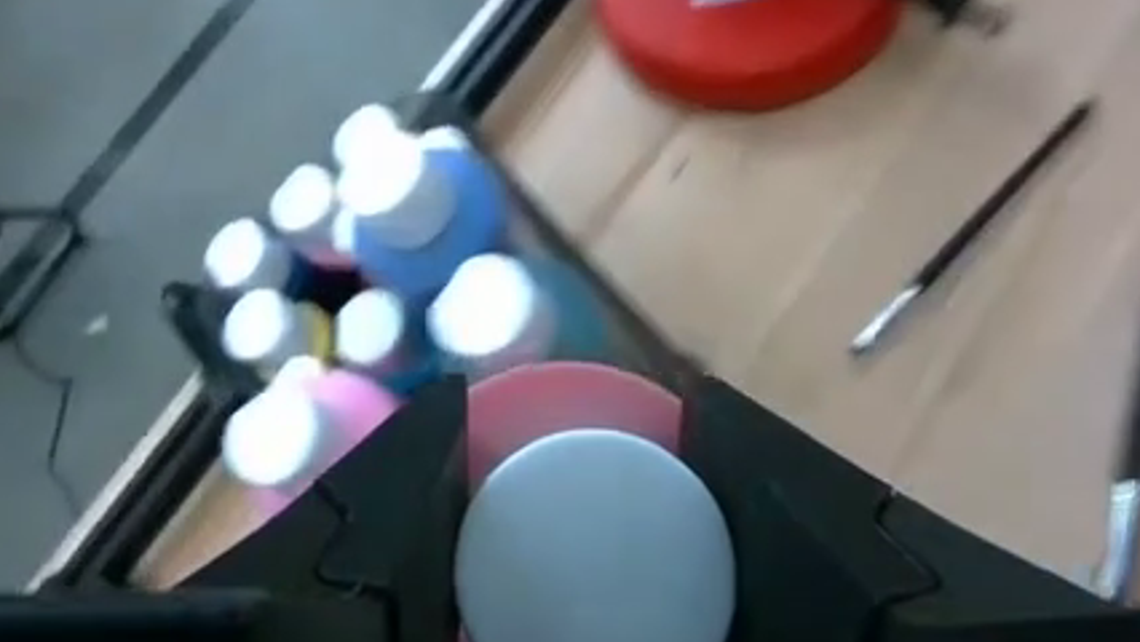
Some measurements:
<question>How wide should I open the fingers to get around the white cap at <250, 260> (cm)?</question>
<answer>3.4</answer>
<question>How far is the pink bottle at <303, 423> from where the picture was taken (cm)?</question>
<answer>23.4</answer>
